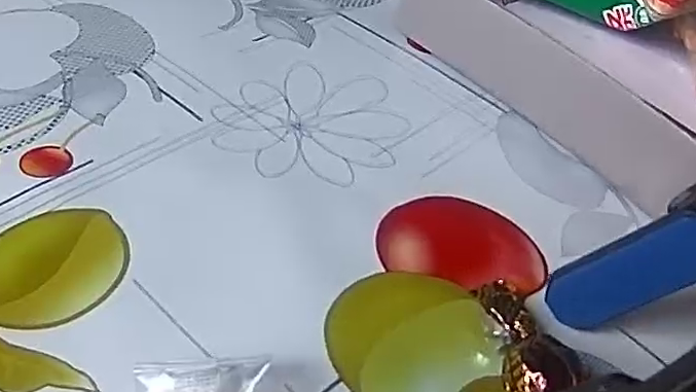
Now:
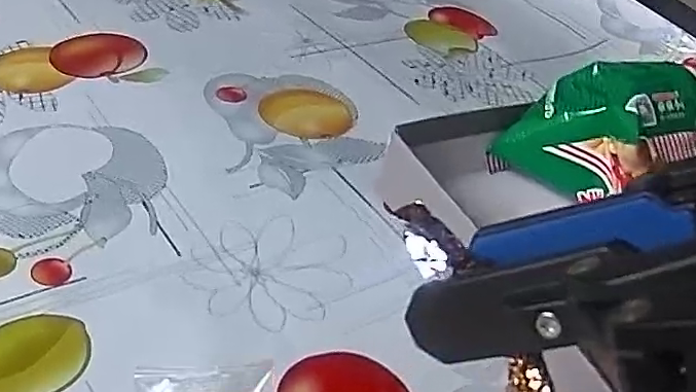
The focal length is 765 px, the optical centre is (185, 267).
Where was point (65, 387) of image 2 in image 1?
[107, 294]
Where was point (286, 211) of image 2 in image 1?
[304, 59]
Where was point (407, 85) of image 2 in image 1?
out of view
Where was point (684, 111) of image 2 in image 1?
out of view
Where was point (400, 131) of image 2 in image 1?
out of view
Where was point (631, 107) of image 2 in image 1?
out of view
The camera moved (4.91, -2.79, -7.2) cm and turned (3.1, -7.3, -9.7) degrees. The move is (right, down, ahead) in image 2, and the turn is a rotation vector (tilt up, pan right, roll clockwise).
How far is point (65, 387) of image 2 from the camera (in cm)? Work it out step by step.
Match in image 1: (107, 294)
Lens distortion: small
With the camera's turn undone = (107, 294) rotated by (-3.1, 7.3, 9.7) degrees = (197, 330)
Disparity in x = 197 - 65 = 132 px
Pixels from centre = 197 - 185 = 12 px
Depth = (focal length * move right - pixels from centre * move ahead) / disparity = (765 * 4.91 - 12 * (-7.2)) / 132 = (3756.15 - (-86.4)) / 132 = 3842.55 / 132 = 29.1 cm
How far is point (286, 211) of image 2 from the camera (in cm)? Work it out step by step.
Match in image 1: (304, 59)
Lens distortion: too large to triangulate
Estimated depth ≈ 36.3 cm
